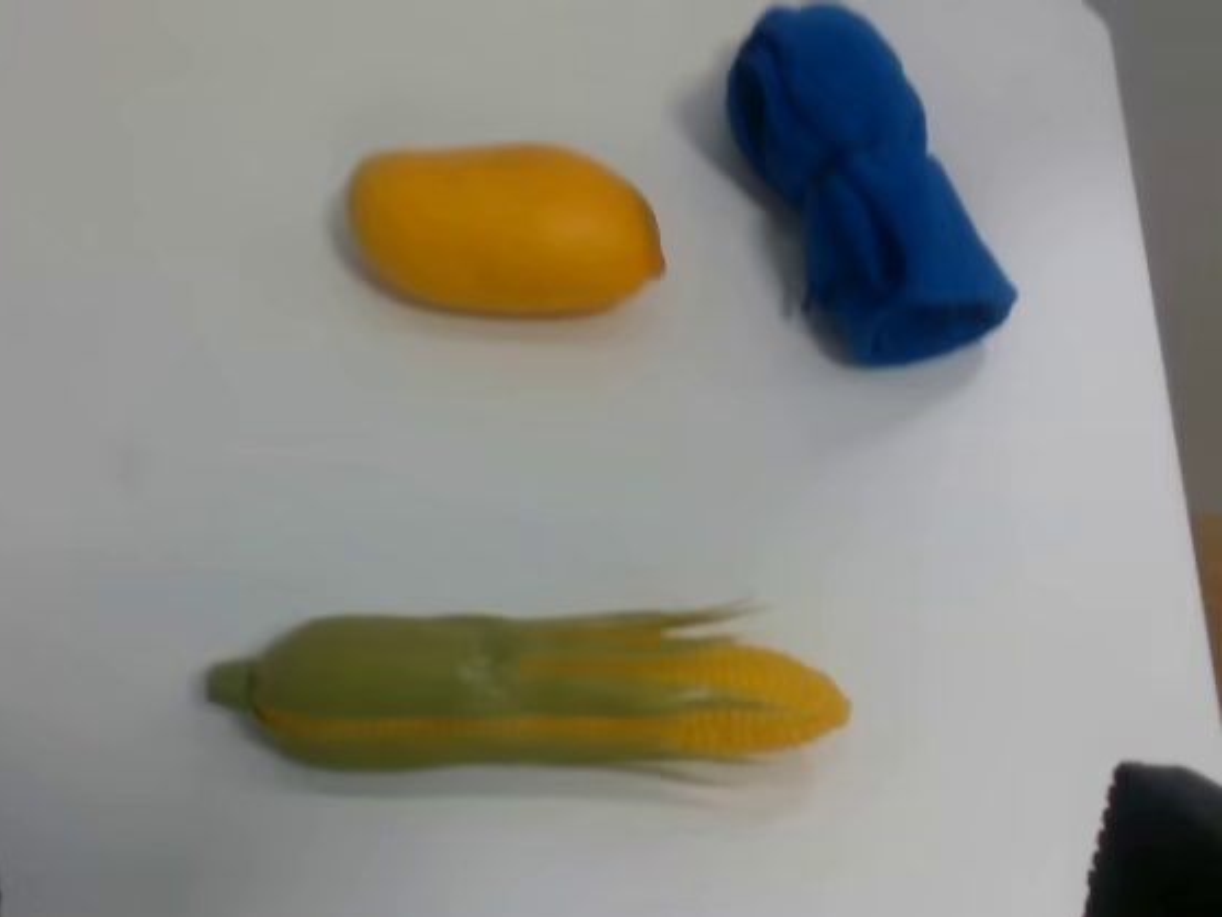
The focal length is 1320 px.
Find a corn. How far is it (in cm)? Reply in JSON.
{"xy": [532, 692], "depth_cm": 40.8}
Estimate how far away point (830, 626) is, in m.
0.465
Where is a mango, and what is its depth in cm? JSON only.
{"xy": [503, 231], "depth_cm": 47.4}
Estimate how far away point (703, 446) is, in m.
0.498
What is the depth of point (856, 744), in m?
0.444
